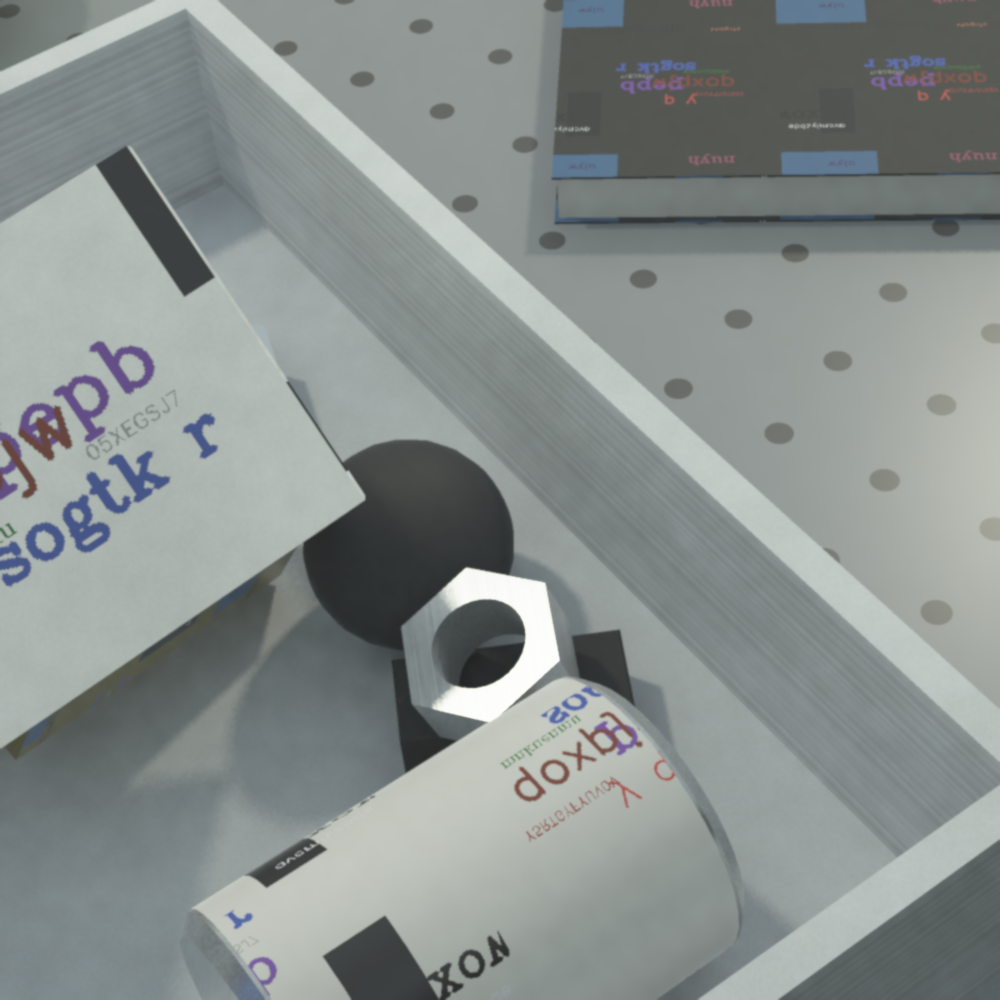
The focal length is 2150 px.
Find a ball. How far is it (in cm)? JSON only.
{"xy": [407, 537], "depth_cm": 54.8}
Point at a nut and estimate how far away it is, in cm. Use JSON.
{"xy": [469, 625], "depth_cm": 54.6}
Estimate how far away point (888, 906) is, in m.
0.446
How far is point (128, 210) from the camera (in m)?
0.494
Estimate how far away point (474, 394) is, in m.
0.623
